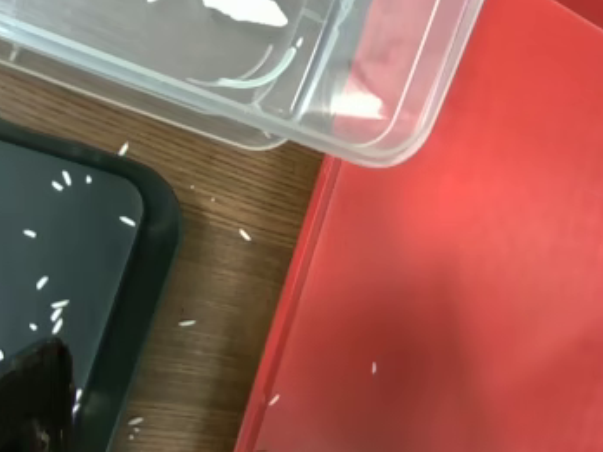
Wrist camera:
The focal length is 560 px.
[request] Figure out whether the red tray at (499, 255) lies left or right of the hand.
[reply] right
[request] Estimate how much forward motion is left before the fingertips come level with the red tray. I need it in cm. Roughly is fine. Digits only.
[reply] 20
